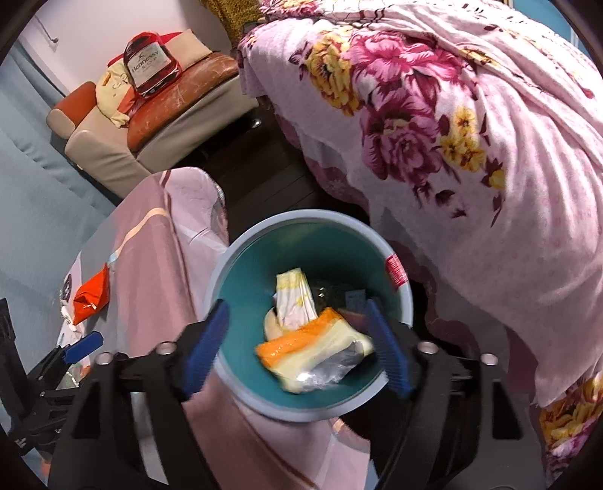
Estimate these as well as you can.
Prompt: Need depth of the spot at pixel (435,246) from the camera. Answer in cm. Just the number.
Response: 24.8

Prompt: distance from the spot at pixel (307,228) to the spot at pixel (255,212) (cm)? Just the number.
Response: 66.8

Prompt: Give me the depth of the spot at pixel (310,97). Answer in cm. Just the number.
Response: 31.1

